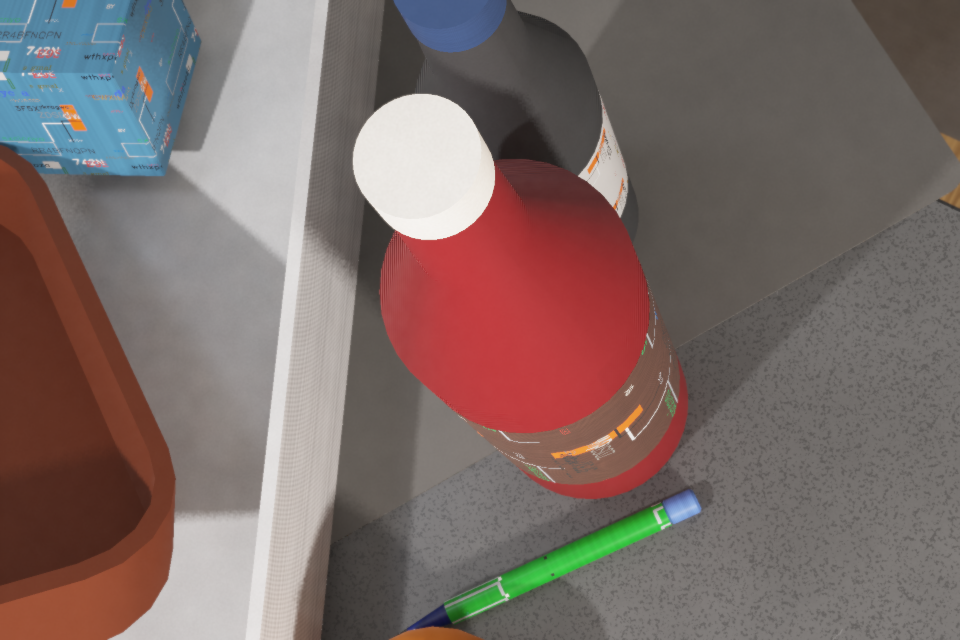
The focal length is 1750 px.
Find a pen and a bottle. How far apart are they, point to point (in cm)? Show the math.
Pen: pixel (562, 561), depth: about 66.4 cm
Bottle: pixel (520, 302), depth: about 46.2 cm
Offset in the image plane: about 9.9 cm
Depth offset = 66.4 - 46.2 = 20.2 cm
Straight-line distance = sqrt(offset in the image plane^2 + depth offset^2) = sqrt(9.9^2 + 20.2^2) = 22.5 cm
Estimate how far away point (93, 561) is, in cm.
57.5
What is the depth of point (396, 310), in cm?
49.4
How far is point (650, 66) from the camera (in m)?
0.713
